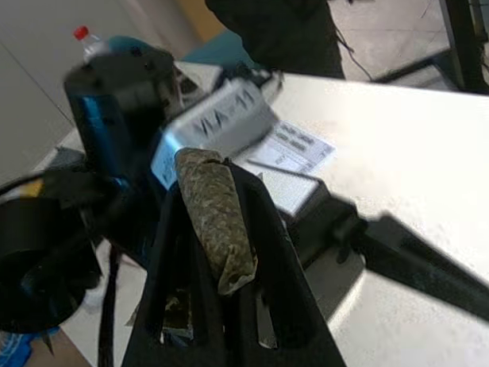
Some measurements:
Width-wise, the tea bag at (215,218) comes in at 0.4 in.
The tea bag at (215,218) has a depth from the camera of 4.1 in.
